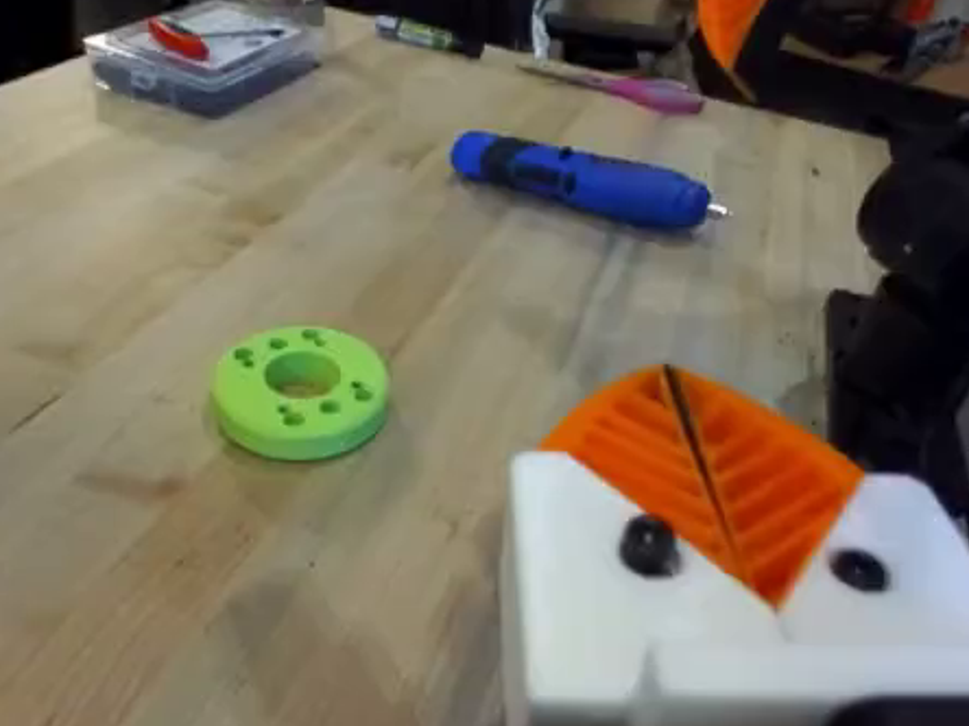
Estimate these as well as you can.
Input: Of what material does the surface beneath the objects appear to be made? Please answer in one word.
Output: Wood
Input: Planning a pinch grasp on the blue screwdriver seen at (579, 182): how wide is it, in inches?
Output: 1.8 inches
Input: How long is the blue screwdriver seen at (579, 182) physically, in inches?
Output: 8.9 inches
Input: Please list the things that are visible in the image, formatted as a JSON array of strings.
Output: ["lime-green disc with holes", "blue cylindrical power tool", "clear plastic case", "red-handled tool", "marker-like object", "pink-handled tool", "white gripper with orange ribbed finger", "tabletop"]
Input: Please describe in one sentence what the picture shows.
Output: A white gripper with an orange ribbed finger reaches over a work surface that holds a lime-green disc with holes, a blue cylindrical power tool, and several other items towards the back.
